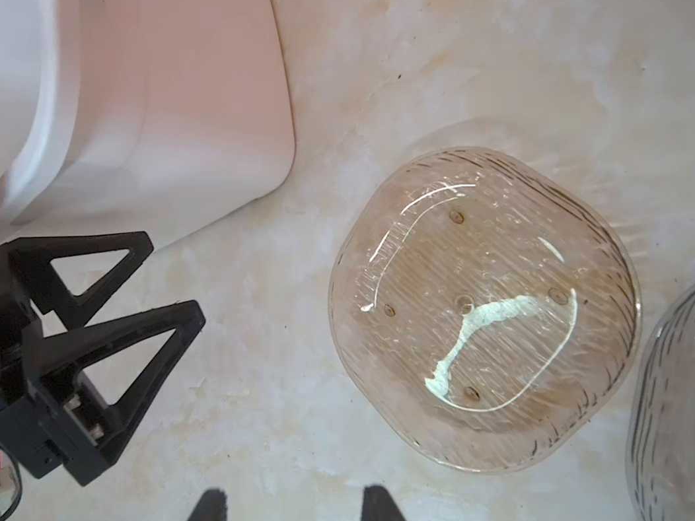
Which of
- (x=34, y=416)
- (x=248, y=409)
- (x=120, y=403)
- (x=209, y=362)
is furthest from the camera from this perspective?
(x=209, y=362)

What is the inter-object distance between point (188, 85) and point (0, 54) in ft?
0.929

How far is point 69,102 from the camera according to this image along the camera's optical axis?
162 mm

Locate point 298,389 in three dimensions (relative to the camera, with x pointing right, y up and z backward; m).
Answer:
(-0.036, -0.087, -0.317)

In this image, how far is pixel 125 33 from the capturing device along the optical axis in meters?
0.194

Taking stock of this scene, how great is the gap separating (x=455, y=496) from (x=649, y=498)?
0.089 m

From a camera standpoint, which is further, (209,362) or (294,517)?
(209,362)

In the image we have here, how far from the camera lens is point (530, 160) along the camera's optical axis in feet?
0.787

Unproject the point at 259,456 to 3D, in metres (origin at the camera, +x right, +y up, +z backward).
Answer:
(-0.069, -0.142, -0.337)

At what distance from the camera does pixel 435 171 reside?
0.836 feet

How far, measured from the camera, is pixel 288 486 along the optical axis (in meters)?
0.322

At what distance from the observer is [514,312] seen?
24.2cm

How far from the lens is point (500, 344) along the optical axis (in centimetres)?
24.6

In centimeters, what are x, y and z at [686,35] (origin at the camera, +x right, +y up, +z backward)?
(14.1, 8.9, -20.7)

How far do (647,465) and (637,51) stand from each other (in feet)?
0.560

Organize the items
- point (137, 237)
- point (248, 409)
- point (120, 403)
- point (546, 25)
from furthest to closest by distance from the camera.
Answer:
point (248, 409), point (137, 237), point (546, 25), point (120, 403)

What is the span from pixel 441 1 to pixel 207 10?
13.7cm

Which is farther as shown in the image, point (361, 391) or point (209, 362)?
point (209, 362)

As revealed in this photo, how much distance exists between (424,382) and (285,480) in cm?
13.5

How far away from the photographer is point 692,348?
205 mm

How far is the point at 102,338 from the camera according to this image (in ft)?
0.589

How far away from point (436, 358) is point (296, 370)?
10.5 cm
